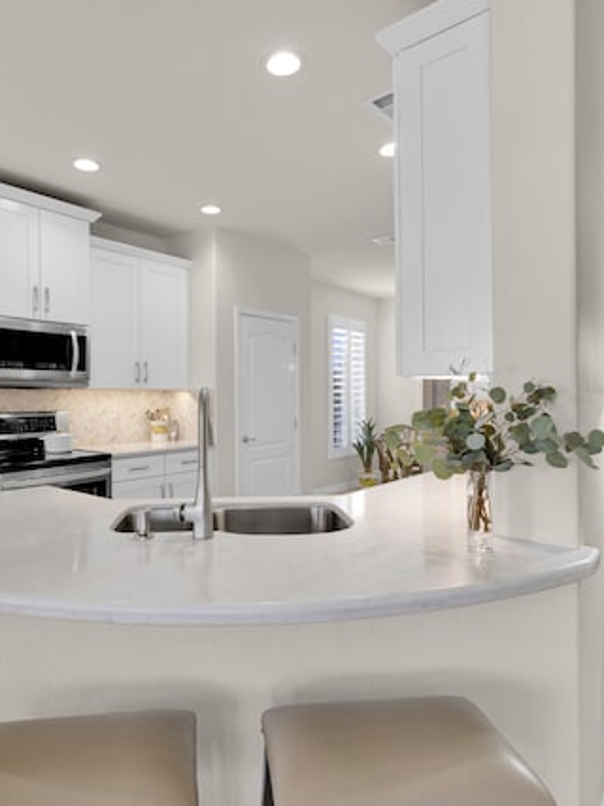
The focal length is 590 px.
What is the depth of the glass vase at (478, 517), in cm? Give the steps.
Edge pixels: (476, 470), (481, 553)
Real span ≈ 23.0 cm
Span in pixels = √((481 - 476)² + (553 - 470)²) = 83 px
Distance from the camera = focal length × real span / span in pixels = 590 × 23.0 / 83 = 163.5 cm
